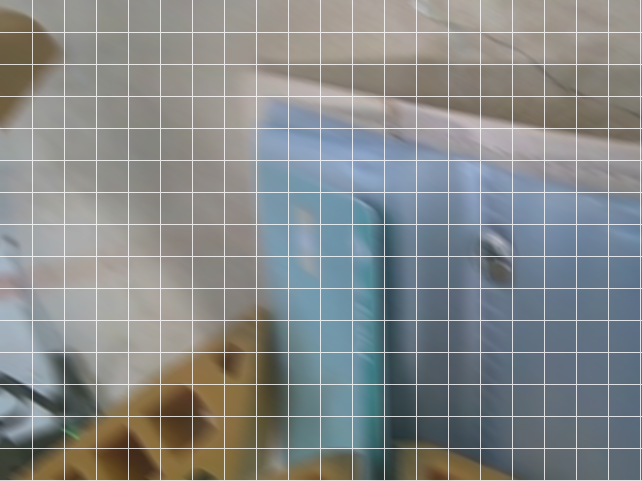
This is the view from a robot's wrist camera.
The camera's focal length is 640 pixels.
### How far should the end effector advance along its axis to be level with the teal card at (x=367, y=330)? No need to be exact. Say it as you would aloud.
one centimetre

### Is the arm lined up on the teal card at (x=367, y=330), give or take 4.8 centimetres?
yep

